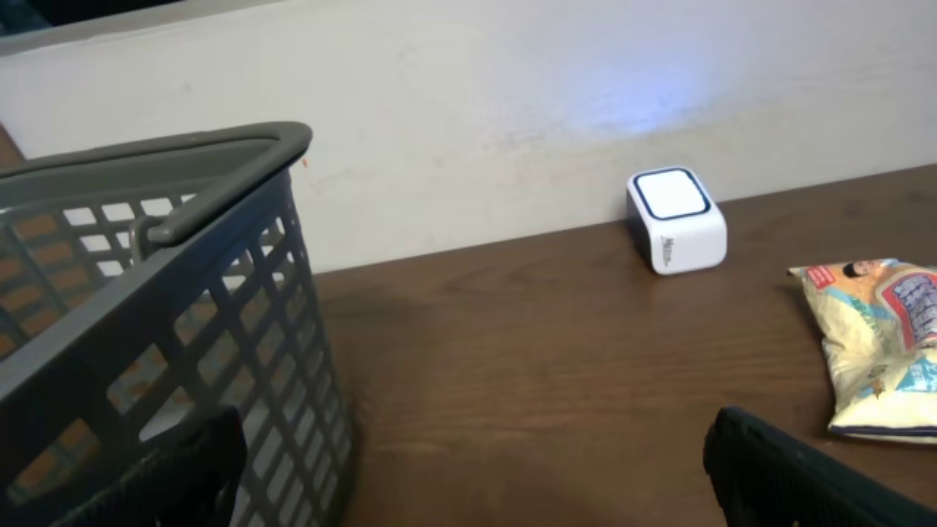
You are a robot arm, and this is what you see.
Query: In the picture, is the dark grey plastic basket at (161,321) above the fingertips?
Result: yes
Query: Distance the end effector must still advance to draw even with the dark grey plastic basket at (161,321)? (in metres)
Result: 0.080 m
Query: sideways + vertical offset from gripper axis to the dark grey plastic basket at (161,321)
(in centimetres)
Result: 11.8 cm to the left, 2.6 cm down
